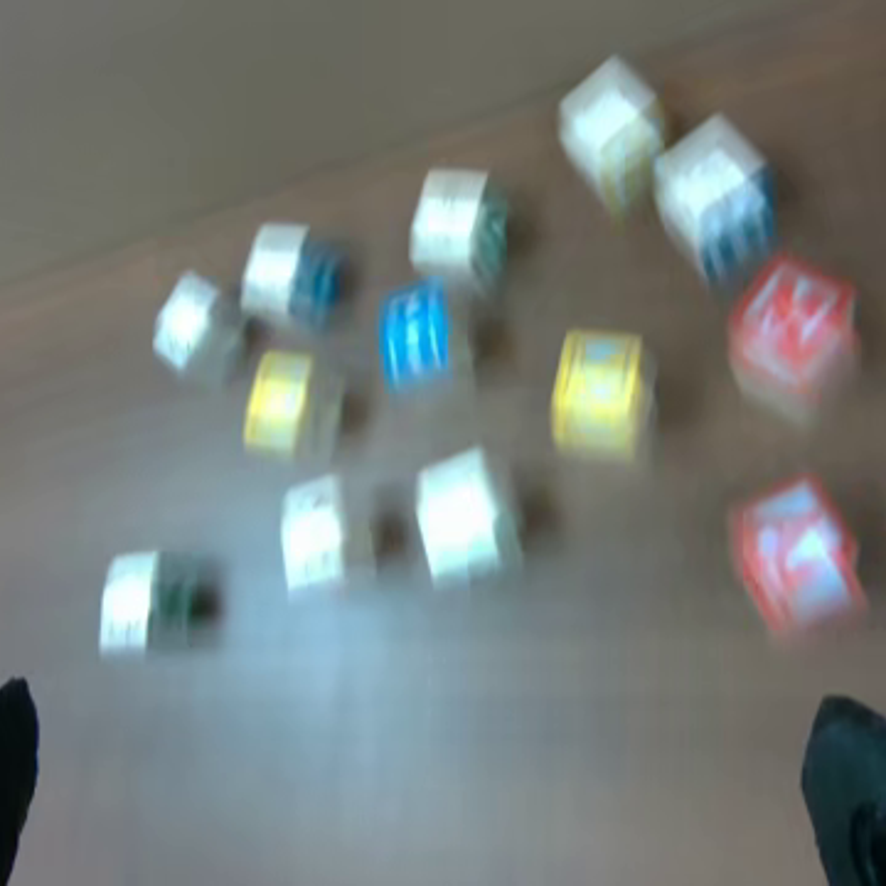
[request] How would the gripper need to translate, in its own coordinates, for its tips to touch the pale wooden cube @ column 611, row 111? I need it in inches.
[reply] right by 2.9; up by 2.3; forward by 10.8
